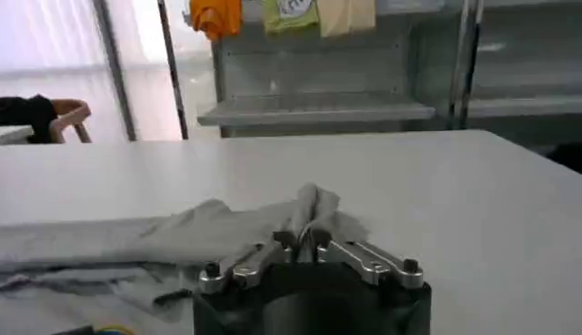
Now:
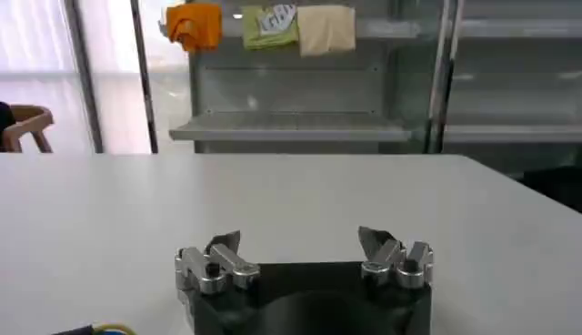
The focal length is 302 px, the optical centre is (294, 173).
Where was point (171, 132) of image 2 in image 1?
[198, 118]
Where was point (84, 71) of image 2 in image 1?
[113, 64]
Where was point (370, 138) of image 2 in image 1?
[393, 117]
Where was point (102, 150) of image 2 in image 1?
[134, 139]
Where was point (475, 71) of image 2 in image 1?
[503, 41]
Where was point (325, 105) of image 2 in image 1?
[346, 85]
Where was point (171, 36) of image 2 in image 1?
[195, 26]
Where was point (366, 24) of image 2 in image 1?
[387, 0]
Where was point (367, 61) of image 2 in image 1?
[389, 38]
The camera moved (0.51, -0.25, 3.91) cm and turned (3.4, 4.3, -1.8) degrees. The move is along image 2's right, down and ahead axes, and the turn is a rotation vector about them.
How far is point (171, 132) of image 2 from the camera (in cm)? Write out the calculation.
Match in image 1: (198, 118)
Lens distortion: small
Without the rotation = (198, 118) rotated by (-3.4, -4.3, 1.8) degrees = (175, 132)
Disparity in x = 175 - 171 = 4 px, too small to triangulate
Estimated depth ≈ 112.3 cm
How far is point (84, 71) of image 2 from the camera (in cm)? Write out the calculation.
Match in image 1: (113, 64)
Lens distortion: small
Without the rotation = (113, 64) rotated by (-3.4, -4.3, 1.8) degrees = (88, 73)
Disparity in x = 88 - 84 = 4 px, too small to triangulate
Estimated depth ≈ 164.8 cm
